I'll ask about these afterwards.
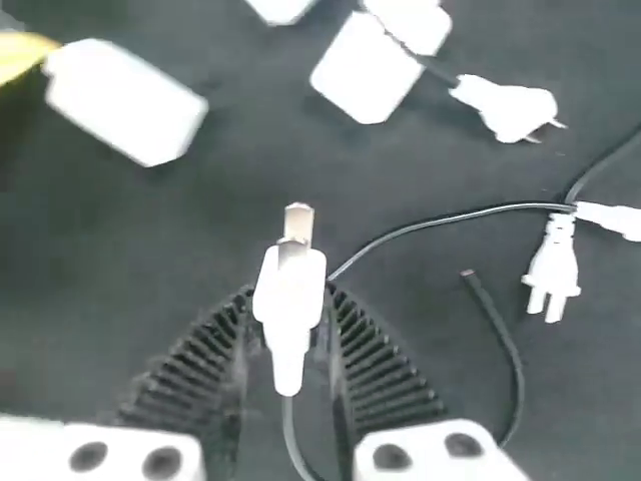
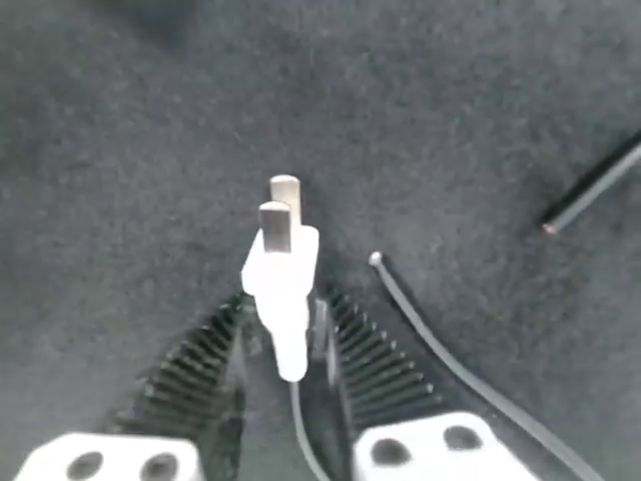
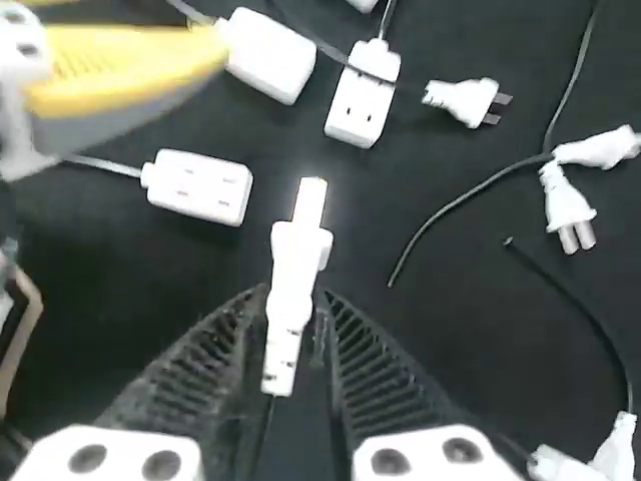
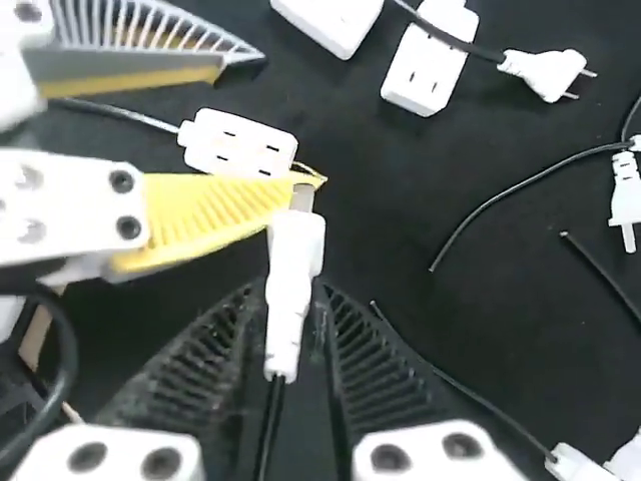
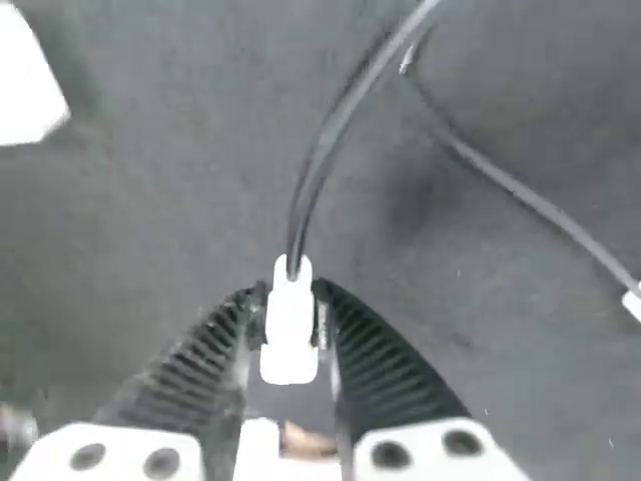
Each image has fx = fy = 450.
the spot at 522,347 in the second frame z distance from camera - 127 mm
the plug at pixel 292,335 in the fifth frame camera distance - 122 mm
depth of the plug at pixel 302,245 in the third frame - 116 mm
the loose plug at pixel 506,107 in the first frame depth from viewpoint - 191 mm
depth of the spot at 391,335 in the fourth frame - 104 mm
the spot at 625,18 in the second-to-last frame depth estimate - 236 mm
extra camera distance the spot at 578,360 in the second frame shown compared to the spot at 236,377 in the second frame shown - 32 mm
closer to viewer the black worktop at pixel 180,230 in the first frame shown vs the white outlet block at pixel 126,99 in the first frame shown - the white outlet block
